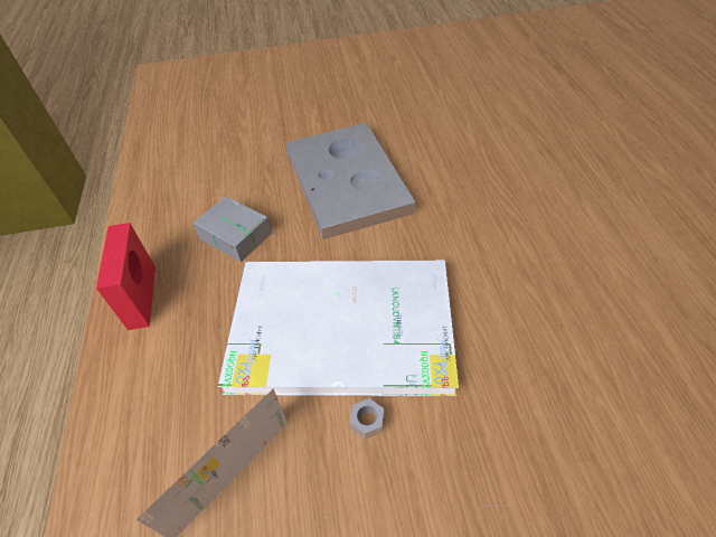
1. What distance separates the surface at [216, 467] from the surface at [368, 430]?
~116 millimetres.
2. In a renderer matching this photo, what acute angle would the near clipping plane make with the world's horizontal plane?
~39 degrees.
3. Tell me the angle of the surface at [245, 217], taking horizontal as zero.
~0 degrees.
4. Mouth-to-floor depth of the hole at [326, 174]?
~5 millimetres.
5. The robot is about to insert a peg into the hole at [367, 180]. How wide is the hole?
~38 millimetres.
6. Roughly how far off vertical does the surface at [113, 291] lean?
~2 degrees.
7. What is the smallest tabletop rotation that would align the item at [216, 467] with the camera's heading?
~45 degrees.
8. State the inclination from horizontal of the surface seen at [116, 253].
~0 degrees.
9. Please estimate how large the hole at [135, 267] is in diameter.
~34 millimetres.
